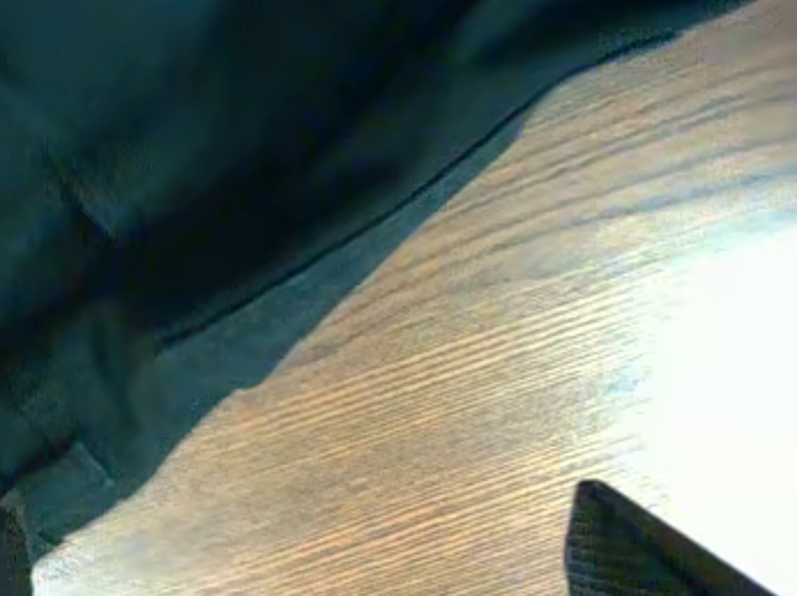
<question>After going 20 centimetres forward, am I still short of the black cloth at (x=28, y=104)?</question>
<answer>no</answer>
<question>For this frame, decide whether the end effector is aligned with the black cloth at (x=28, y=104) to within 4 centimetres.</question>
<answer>no</answer>
